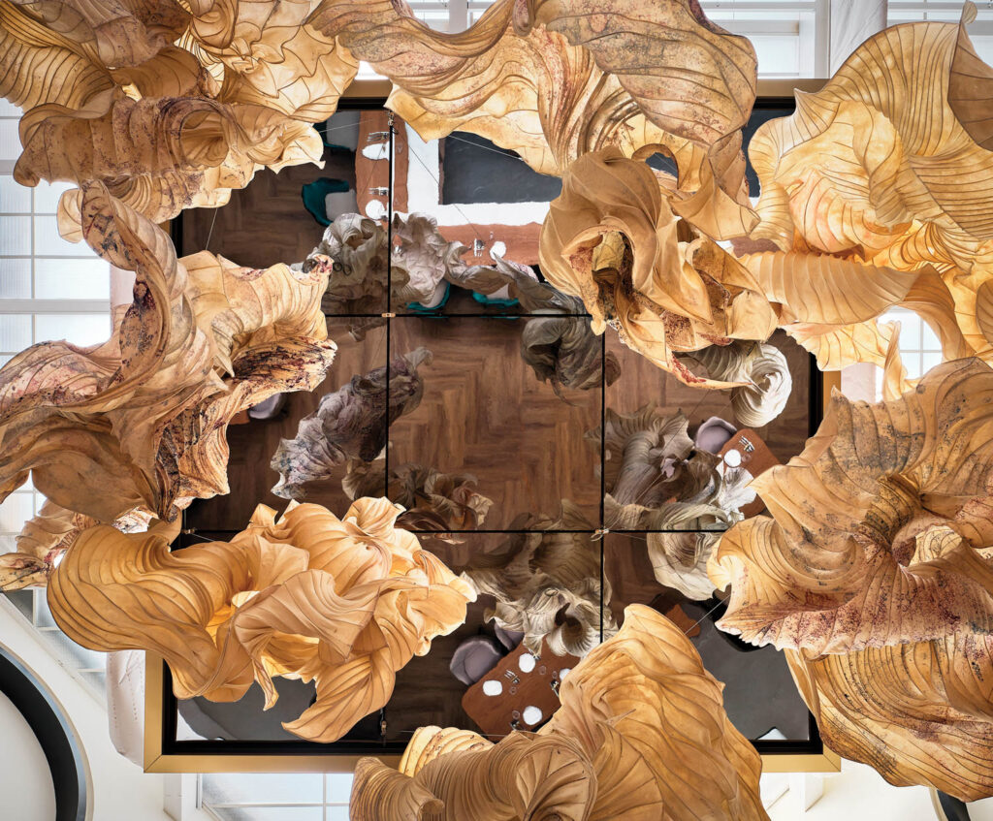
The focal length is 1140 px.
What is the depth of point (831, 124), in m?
3.879
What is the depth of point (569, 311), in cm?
547.0
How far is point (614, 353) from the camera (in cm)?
553.4
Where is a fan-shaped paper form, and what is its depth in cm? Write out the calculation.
Pixel: (270, 606)
Endpoints: (48, 597), (463, 615)
Span in the image = √((463 - 48)² + (615 - 597)²) = 415 px
True span ≈ 146.3 cm
Distance from the camera = focal length · true span / span in the image = 1140 · 146.3 / 415 = 401.9 cm
